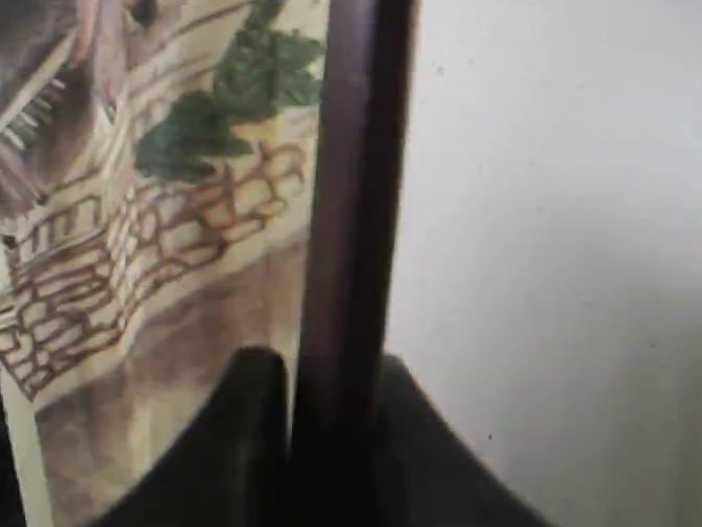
Query: Tell me the distance between the camera and the point at <517, 69>. (Unit: millimetres)
Result: 323
Query: Verify: the point at <323, 486> has smaller depth from the camera than the point at <537, 183>. Reply YES or NO.
Result: YES
Query: Tell me the distance between the camera and the point at <576, 437>. (Unit: millimetres)
Result: 273
